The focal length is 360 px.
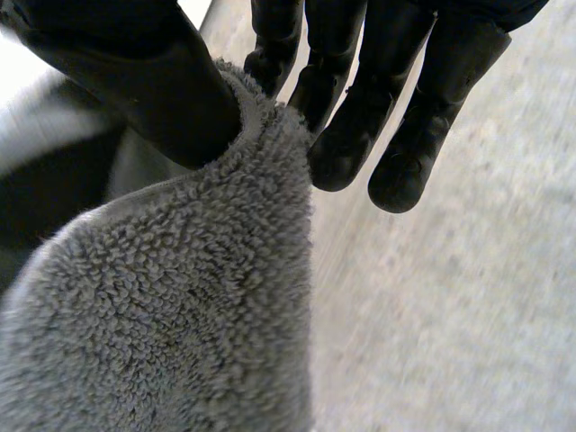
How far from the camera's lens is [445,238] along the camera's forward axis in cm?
61.7

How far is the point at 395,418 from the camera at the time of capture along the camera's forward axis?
24.03 inches

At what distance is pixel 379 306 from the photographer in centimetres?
64.7

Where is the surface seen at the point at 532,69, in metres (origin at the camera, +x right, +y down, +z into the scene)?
(0.415, -0.241, 0.589)

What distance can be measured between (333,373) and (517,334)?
0.318 meters

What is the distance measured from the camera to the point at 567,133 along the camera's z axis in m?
0.558

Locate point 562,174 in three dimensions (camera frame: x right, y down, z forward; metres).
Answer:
(0.438, -0.062, 0.555)

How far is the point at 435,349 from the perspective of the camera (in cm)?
60.0

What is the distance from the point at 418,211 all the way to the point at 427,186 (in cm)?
4.8

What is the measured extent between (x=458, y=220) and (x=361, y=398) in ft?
1.190

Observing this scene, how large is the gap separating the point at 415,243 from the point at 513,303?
176mm

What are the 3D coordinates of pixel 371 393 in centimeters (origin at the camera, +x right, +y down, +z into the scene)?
(15.5, 32.4, 63.3)

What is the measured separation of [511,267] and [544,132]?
0.226 meters

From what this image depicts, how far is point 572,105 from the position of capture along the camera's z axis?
56.0 cm

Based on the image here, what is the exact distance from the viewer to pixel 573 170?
549 mm

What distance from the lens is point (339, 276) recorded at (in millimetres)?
685

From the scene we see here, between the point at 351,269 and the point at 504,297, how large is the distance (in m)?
0.254

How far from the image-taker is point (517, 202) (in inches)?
22.72
